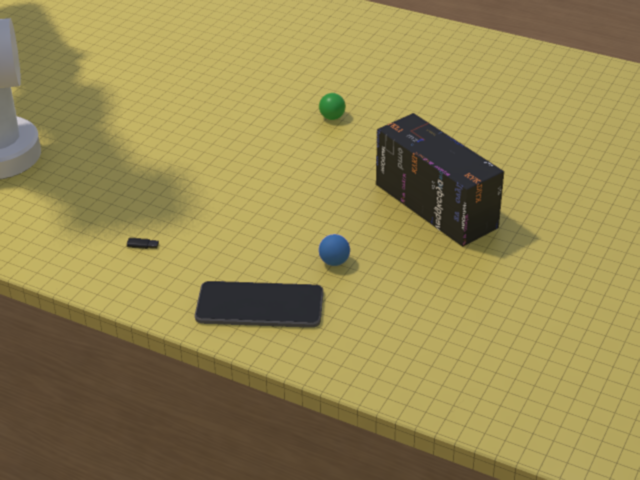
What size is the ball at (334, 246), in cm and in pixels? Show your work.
Physical size ≈ 3.8 cm
Edges: (334, 234), (334, 265)
Size in pixels = 265 - 234 = 31 px
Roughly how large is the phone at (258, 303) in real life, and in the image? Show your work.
Physical size ≈ 15.0 cm
Edges: (197, 301), (321, 306)
Size in pixels = sqrt((321 - 197)^2 + (306 - 301)^2) = 124 px
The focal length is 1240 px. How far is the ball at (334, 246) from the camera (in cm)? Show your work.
Depth = focal length * physical size / size in pixels = 1240 * 3.8 / 31 = 152.0 cm
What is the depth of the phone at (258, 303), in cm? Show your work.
Depth = focal length * physical size / size in pixels = 1240 * 15.0 / 124 = 150.0 cm
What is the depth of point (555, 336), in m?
1.451
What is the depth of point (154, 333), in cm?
146.4
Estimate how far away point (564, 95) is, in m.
1.868
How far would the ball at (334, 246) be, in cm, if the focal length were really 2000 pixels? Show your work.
Depth = focal length * physical size / size in pixels = 2000 * 3.8 / 31 = 245.2 cm
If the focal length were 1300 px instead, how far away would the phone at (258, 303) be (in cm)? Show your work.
Depth = focal length * physical size / size in pixels = 1300 * 15.0 / 124 = 157.3 cm
